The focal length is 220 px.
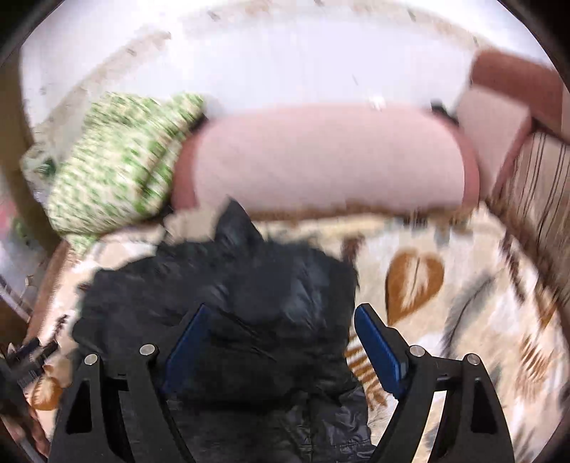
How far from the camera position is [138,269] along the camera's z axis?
0.37 metres

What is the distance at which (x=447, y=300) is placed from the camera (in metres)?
0.28

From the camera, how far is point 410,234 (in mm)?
399

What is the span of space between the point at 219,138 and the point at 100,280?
1.264ft

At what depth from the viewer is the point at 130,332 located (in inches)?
8.95

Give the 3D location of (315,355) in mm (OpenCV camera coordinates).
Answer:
(36, 116, 209)

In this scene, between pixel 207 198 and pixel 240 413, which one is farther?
pixel 207 198

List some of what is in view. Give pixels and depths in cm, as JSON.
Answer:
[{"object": "pink bolster", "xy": [328, 160], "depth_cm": 40.3}]

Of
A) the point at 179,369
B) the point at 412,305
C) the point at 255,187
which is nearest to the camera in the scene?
the point at 179,369

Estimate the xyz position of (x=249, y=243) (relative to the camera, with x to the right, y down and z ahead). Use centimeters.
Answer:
(-5.5, -0.4, 37.4)

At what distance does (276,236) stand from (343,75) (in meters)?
0.53

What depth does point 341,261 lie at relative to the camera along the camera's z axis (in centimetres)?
27.6

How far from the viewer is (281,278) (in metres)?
0.25

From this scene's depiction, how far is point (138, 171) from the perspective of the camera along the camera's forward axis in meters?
0.34

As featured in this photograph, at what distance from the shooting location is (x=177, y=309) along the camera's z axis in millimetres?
248

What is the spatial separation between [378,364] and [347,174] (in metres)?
0.39

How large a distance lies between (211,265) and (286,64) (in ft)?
1.92

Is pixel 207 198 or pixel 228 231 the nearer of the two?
pixel 228 231
